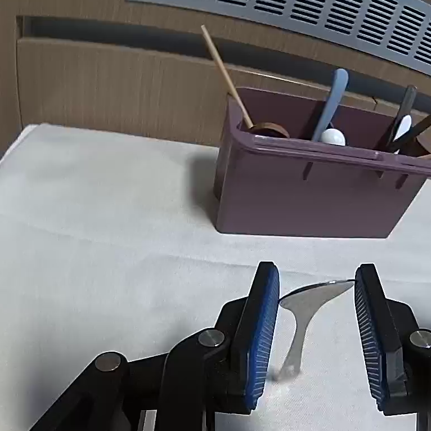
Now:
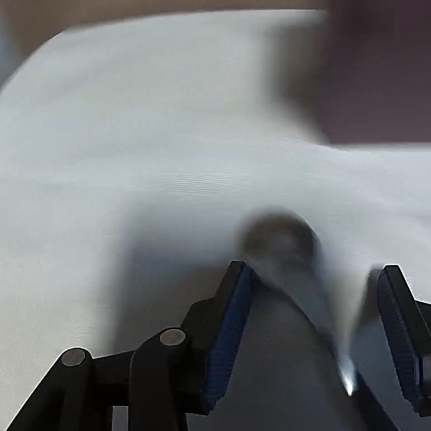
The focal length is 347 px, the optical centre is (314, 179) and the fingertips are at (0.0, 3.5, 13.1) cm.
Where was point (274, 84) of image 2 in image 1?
[190, 195]
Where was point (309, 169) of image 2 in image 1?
[210, 245]
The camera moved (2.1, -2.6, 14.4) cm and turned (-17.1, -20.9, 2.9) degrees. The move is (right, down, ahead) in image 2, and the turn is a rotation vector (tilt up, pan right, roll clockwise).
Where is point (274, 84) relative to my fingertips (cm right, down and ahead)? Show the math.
In image 1: (190, 195)
Lens distortion: too large to triangulate
Depth by eye ≈ 18.5 cm
Right of the camera ≈ -2.2 cm
Down from the camera ≈ -5.3 cm
Offset = (right, down, depth) − fingertips = (-2.2, -5.3, 18.5) − (0.0, 3.5, 13.1) = (-2.2, -8.8, 5.4) cm
Between the fingers? no
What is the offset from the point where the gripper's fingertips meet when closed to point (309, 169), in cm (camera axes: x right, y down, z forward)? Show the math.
In image 1: (210, 245)
Lens distortion: too large to triangulate
Depth by eye ≈ 15.5 cm
Right of the camera = (x − centre x) × depth / focal length = (309 − 314) × 15.5 / 347 = -0.2 cm
Down from the camera = (y − centre y) × depth / focal length = (169 − 179) × 15.5 / 347 = -0.4 cm
Offset = (right, down, depth) − fingertips = (-0.2, -0.4, 15.5) − (0.0, 3.5, 13.1) = (-0.2, -3.9, 2.4) cm
Between the fingers? no
